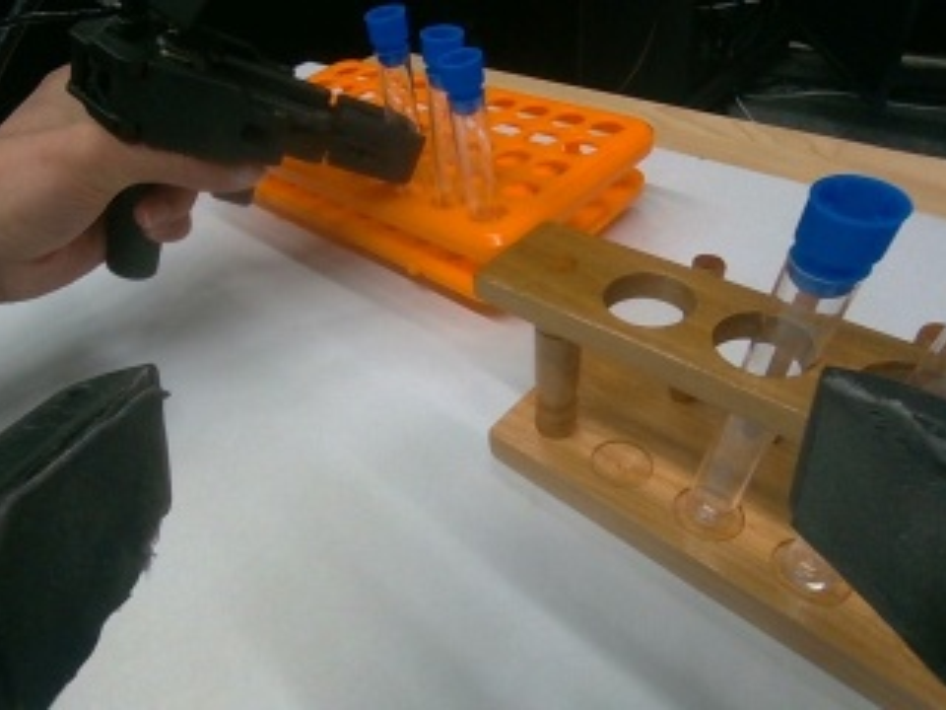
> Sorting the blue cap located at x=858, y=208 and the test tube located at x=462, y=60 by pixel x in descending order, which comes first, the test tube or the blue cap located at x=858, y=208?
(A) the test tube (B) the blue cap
B
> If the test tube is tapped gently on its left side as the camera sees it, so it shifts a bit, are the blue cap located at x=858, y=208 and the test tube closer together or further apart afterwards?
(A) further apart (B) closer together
B
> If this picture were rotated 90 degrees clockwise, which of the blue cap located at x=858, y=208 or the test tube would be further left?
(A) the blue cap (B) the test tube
A
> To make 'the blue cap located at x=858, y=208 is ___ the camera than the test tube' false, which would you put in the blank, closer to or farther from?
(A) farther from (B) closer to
A
